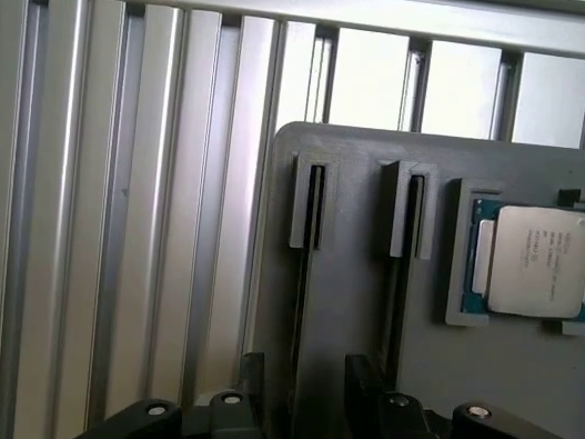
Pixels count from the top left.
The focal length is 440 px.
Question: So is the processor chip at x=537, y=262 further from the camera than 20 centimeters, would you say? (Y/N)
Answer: N

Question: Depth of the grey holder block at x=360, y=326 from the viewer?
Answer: Looks like 18.1 centimeters.

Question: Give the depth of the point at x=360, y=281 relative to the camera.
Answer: I'd estimate 18.1 centimeters.

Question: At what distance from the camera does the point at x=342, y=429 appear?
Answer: Approximately 18.0 centimeters.

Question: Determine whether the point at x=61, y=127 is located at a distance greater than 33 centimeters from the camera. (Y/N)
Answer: N

